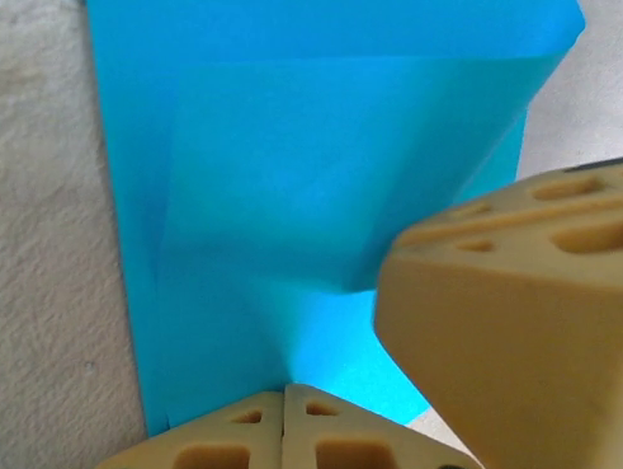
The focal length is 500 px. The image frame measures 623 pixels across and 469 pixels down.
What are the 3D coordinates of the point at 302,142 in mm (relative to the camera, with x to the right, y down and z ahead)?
(-1, -13, 72)

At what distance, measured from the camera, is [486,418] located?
0.063 m

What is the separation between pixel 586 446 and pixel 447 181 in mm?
51

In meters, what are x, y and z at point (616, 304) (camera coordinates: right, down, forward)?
(0.029, 0.007, 0.049)

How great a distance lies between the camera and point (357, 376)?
10.4 centimetres

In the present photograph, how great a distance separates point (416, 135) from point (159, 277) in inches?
1.87

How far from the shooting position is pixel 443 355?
6.8cm

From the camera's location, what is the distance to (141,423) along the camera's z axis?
0.074 meters

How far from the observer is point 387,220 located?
88mm

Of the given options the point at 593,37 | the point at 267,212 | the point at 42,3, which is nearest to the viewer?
the point at 42,3

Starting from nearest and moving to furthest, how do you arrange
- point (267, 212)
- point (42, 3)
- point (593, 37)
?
point (42, 3) → point (267, 212) → point (593, 37)

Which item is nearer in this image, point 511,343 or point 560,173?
point 511,343

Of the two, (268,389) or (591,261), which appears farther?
(268,389)

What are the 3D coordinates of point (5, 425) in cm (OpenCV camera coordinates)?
(-3.9, 2.4, 6.0)

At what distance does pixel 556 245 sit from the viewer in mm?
66

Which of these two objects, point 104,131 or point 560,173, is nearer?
point 104,131

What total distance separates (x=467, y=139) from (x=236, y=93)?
1.84 inches

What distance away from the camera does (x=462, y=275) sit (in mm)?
63

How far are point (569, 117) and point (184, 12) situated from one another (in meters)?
0.111

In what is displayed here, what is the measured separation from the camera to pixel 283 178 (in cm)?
7.2

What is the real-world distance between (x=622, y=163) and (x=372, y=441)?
61 millimetres

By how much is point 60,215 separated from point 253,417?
0.045 metres

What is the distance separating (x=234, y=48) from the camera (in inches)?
2.49
